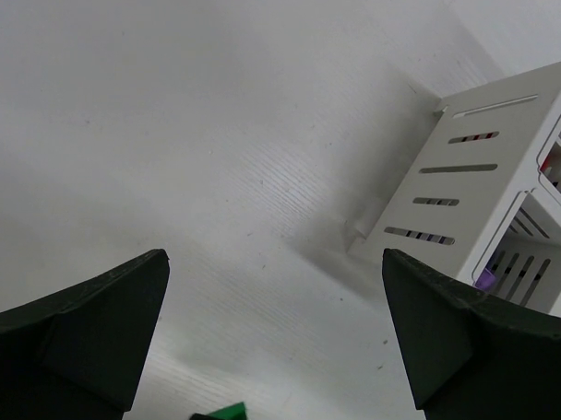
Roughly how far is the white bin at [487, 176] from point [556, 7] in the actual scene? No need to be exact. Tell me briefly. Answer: Just about 12 inches.
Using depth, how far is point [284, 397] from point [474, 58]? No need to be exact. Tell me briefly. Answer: My estimate is 15 inches.
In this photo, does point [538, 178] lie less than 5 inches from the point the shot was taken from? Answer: No.
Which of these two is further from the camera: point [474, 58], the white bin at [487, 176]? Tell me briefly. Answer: Point [474, 58] is deeper.
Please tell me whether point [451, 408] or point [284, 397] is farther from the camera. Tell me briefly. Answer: Point [284, 397], by depth.
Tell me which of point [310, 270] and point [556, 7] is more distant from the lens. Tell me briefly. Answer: Point [556, 7] is deeper.
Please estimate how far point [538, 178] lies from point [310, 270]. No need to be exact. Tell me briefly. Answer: I get 7 inches.
